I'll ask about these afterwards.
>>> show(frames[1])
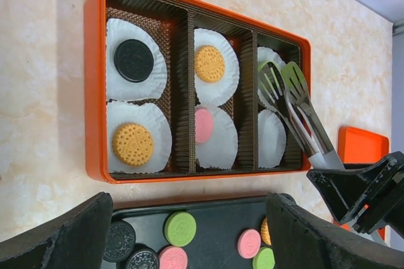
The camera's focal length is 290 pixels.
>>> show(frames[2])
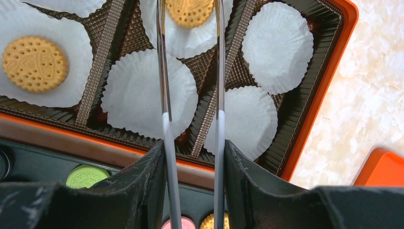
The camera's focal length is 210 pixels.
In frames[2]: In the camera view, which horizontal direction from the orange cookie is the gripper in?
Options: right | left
right
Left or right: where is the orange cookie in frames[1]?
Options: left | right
left
